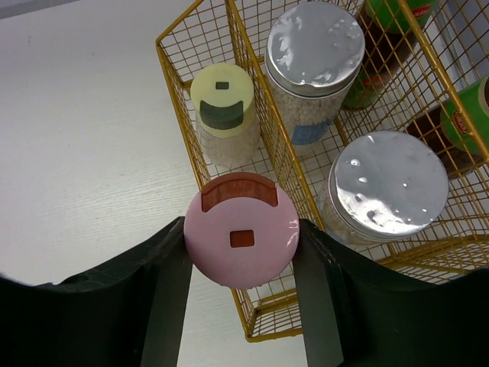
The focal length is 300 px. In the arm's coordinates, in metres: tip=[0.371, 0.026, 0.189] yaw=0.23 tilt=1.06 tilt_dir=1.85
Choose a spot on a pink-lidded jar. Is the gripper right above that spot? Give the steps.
Pink-lidded jar: pixel (241, 239)
Spot straight below the gripper: (241, 224)
Error right in the image ≈ 0.003 m
Error up in the image ≈ -0.008 m
Image right, in the arm's axes = (cos(yaw), sin(yaw)) = (cos(0.23), sin(0.23)) = (0.974, 0.228)
Image up, in the arm's axes = (-sin(yaw), cos(yaw)) = (-0.228, 0.974)
Move = error right · image right + error up · image up = 0.003 · (0.974, 0.228) + (-0.008) · (-0.228, 0.974) = (0.005, -0.007) m
Target = tip + move = (0.371, 0.026) + (0.005, -0.007) = (0.376, 0.019) m
Length of the move = √(0.005² + (-0.007)²) = 0.009 m
Lined up (within 0.02 m)? 0.009 < 0.02, so yes
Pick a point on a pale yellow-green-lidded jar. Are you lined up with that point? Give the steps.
Pale yellow-green-lidded jar: pixel (222, 103)
Spot straight below the gripper: (241, 224)
Error right in the image ≈ -0.018 m
Error up in the image ≈ 0.089 m
Image right, in the arm's axes = (cos(yaw), sin(yaw)) = (cos(0.23), sin(0.23)) = (0.974, 0.228)
Image up, in the arm's axes = (-sin(yaw), cos(yaw)) = (-0.228, 0.974)
Move = error right · image right + error up · image up = -0.018 · (0.974, 0.228) + 0.089 · (-0.228, 0.974) = (-0.038, 0.083) m
Target = tip + move = (0.371, 0.026) + (-0.038, 0.083) = (0.333, 0.109) m
Length of the move = √((-0.038)² + 0.083²) = 0.091 m
Lined up (within 0.02 m)? 0.091 ≥ 0.02, so no
